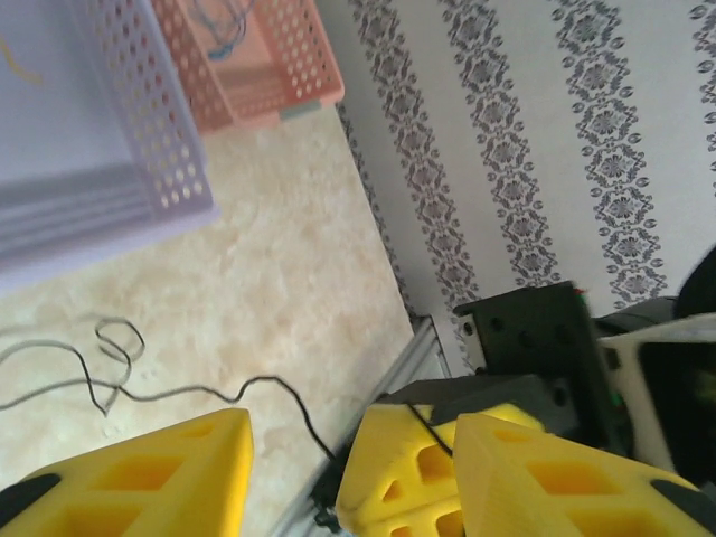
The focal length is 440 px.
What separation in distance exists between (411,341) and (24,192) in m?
0.584

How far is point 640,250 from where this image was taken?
24.34 inches

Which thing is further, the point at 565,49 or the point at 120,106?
the point at 565,49

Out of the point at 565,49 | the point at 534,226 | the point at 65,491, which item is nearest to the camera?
the point at 65,491

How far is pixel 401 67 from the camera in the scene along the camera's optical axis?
0.679 m

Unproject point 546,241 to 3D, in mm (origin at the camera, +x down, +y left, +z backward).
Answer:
(-48, -302, -676)

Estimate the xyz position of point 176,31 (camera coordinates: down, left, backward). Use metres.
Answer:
(-0.203, 0.147, -0.368)

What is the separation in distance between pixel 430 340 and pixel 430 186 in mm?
283

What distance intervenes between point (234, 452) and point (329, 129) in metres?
0.618

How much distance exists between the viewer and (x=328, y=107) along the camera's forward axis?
0.655 m

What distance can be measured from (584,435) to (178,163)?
1.118 feet

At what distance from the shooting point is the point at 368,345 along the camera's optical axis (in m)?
0.649

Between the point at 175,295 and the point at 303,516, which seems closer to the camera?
the point at 175,295

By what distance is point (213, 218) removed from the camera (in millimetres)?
349

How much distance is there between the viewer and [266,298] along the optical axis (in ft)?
1.631

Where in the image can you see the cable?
(168,392)

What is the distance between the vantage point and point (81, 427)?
1.063 feet

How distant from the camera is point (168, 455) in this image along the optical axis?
7.2cm
